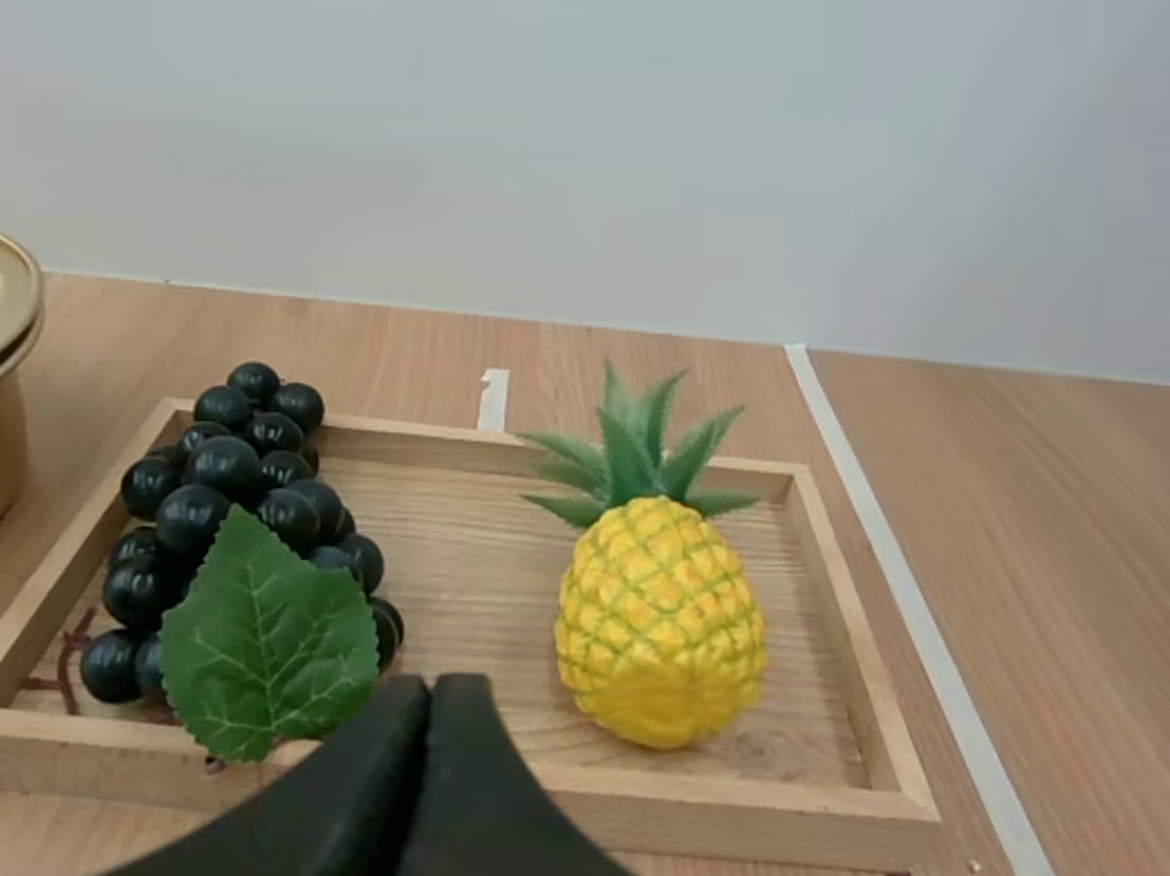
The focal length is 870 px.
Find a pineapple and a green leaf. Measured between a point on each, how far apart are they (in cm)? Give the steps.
Pineapple: pixel (657, 623), depth ~ 21.7 cm
Green leaf: pixel (270, 644), depth ~ 21.8 cm
Offset in the image plane ~ 9.7 cm
Depth offset = 21.8 - 21.7 = 0.1 cm
Total distance = sqrt(offset in the image plane**2 + depth offset**2) = sqrt(9.7**2 + 0.1**2) = 9.7 cm
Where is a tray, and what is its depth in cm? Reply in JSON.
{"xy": [812, 780], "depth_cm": 24.9}
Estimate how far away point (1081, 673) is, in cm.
30.4
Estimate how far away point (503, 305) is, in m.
0.48
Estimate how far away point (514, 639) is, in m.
0.28
